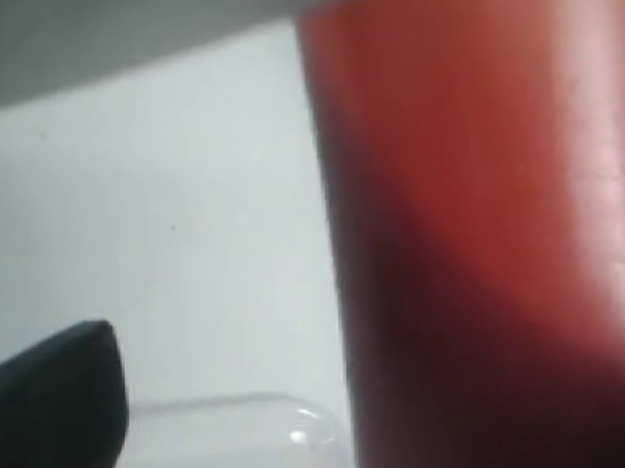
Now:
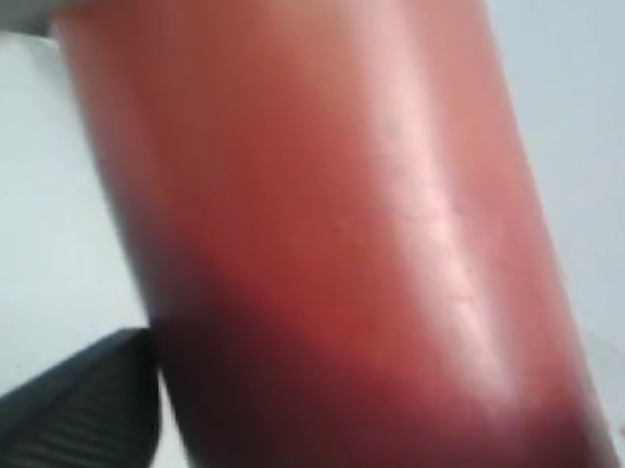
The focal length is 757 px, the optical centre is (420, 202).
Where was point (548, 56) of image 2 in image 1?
out of view
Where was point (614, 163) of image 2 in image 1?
out of view
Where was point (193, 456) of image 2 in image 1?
on the gripper
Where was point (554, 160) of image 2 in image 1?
out of view
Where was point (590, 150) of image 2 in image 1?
out of view
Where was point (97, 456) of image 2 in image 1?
on the gripper
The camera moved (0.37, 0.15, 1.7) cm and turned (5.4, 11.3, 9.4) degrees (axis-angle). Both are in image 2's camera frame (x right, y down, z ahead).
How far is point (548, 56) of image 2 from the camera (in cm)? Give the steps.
Match in image 1: out of view, so can't triangulate
Estimated depth ~ 34.5 cm
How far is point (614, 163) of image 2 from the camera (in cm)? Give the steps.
Match in image 1: out of view, so can't triangulate
Estimated depth ~ 32.6 cm
